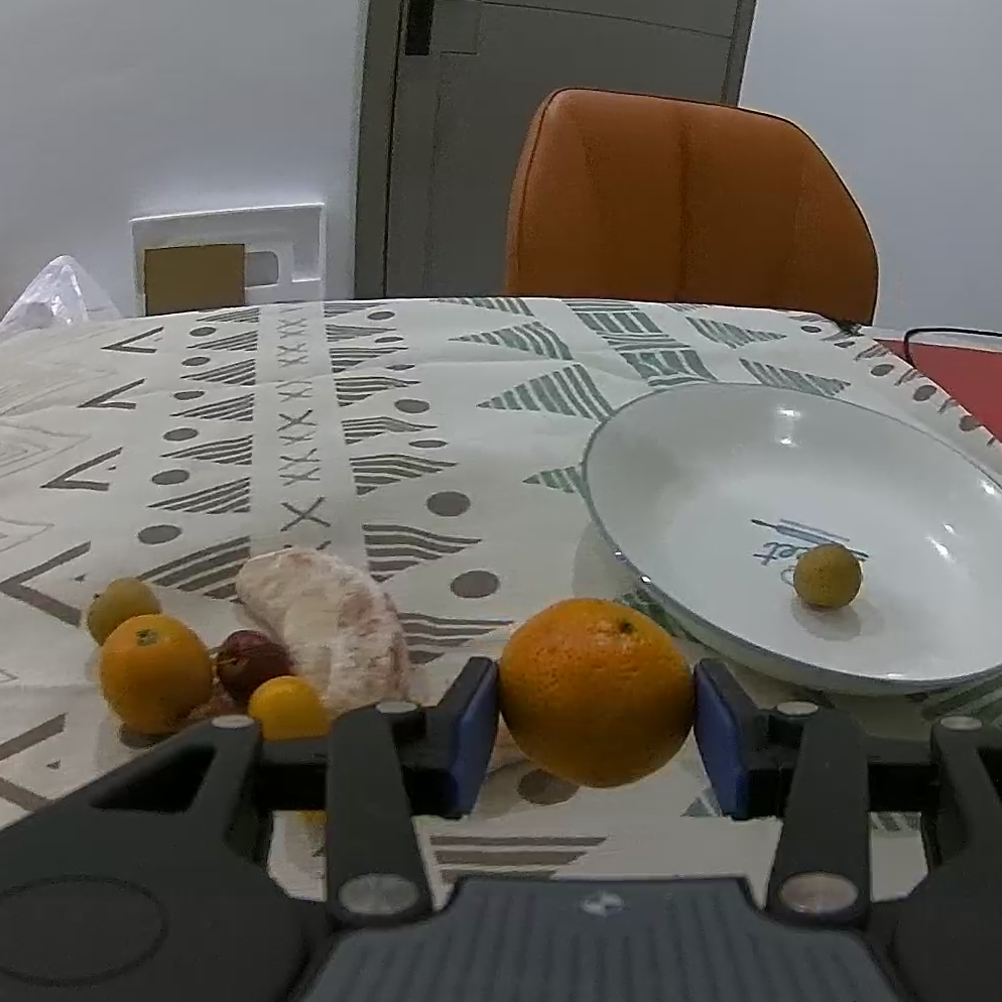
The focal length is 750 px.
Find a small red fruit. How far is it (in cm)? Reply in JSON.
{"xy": [252, 662], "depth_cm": 21.2}
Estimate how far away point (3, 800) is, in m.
0.162
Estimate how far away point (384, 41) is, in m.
1.351
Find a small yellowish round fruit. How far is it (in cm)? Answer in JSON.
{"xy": [828, 576], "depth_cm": 28.1}
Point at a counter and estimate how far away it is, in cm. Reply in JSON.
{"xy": [366, 469], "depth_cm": 32.0}
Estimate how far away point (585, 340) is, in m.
0.483
